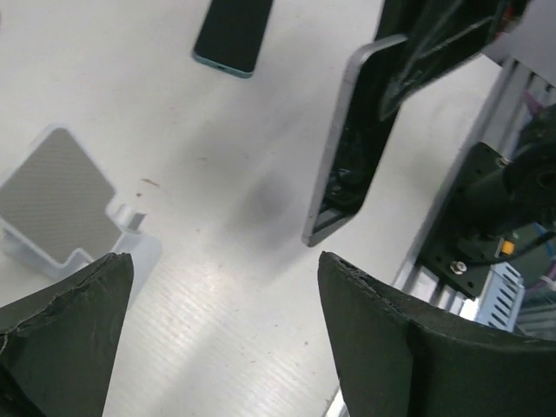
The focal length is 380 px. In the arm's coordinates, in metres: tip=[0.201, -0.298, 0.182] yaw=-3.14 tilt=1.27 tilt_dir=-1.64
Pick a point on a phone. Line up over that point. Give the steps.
Phone: pixel (234, 26)
Where the gripper would land: (175, 311)
Offset right in the picture ≈ 0.046 m
Offset up in the picture ≈ 0.311 m
Picture right, in the arm's axes = (cos(yaw), sin(yaw)) = (cos(-3.14), sin(-3.14)) = (-1.000, -0.002)
Picture up, in the arm's axes = (-sin(yaw), cos(yaw)) = (0.002, -1.000)
Move = offset right × picture right + offset up × picture up = 0.046 × (-1.000, -0.002) + 0.311 × (0.002, -1.000) = (-0.045, -0.311) m
Target = tip + move = (0.201, -0.298) + (-0.045, -0.311) = (0.156, -0.609) m
Length of the move = √((-0.045)² + (-0.311)²) = 0.314 m
Already lined up (within 0.02 m)? 0.314 ≥ 0.02, so no
